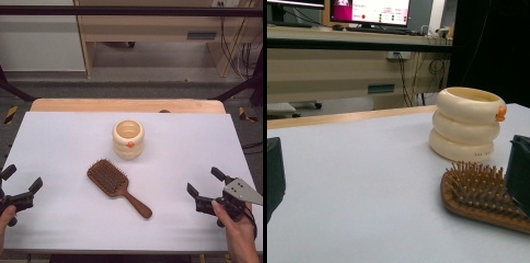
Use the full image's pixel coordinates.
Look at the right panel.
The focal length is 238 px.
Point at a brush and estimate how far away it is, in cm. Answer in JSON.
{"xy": [480, 192], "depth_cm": 26.0}
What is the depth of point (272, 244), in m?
0.208
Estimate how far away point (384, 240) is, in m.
0.223
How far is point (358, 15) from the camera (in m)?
1.743
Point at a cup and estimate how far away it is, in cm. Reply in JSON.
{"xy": [467, 124], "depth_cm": 33.7}
